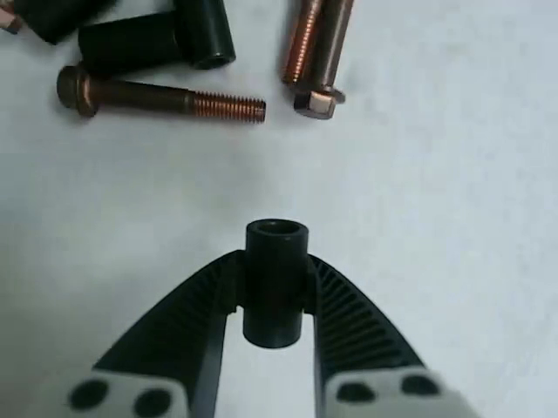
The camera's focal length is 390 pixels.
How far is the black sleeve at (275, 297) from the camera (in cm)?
12.8
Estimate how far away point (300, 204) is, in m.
0.16
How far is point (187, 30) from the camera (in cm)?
13.4
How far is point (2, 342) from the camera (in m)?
0.17
